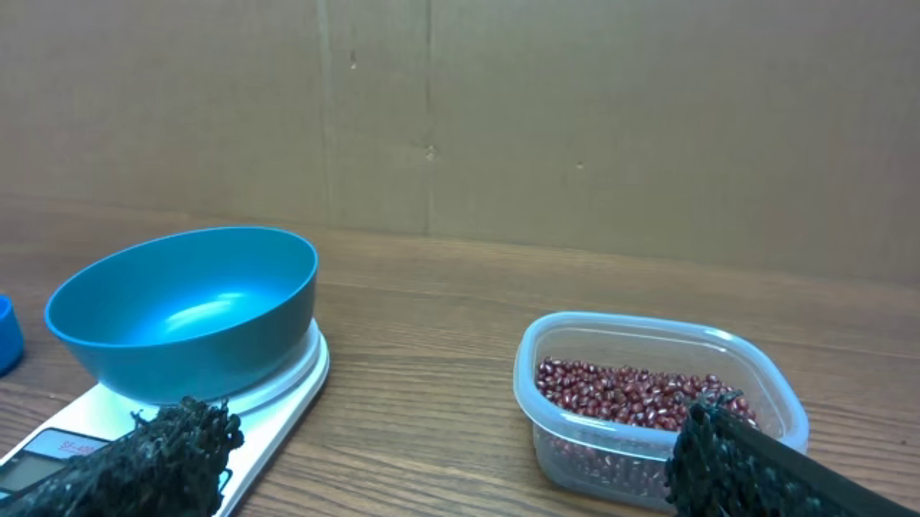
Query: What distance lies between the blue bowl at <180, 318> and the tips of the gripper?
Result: About 0.358 m
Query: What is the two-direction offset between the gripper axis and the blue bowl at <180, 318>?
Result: Left 0.224 m, down 0.130 m
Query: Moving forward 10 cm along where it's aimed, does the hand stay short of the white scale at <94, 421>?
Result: Yes
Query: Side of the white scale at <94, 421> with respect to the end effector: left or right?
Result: Left
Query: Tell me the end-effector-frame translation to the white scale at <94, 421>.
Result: Left 0.240 m, down 0.156 m, forward 0.159 m
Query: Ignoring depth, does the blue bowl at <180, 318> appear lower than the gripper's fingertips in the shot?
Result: No
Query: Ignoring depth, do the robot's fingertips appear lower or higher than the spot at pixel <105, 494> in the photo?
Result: Higher
